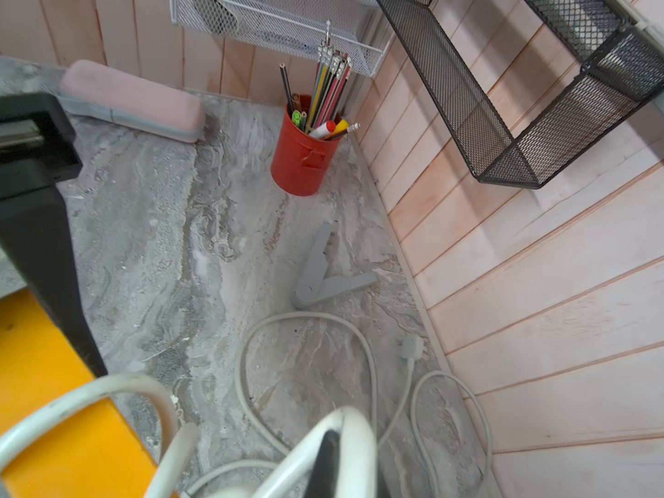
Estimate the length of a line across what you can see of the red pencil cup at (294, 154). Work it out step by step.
Real size ~ 8.5 cm
Endpoints: (276, 146), (326, 170)
Apparent size = sqrt((326 - 276)**2 + (170 - 146)**2) = 55 px
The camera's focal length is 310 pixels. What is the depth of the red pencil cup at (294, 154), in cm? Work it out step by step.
Distance from the camera = focal length * real size / apparent size = 310 * 8.5 / 55 = 47.9 cm
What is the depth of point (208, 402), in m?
0.34
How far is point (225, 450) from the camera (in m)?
0.33
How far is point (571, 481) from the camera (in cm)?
38.2
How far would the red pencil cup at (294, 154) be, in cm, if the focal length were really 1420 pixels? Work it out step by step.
Distance from the camera = focal length * real size / apparent size = 1420 * 8.5 / 55 = 219.5 cm
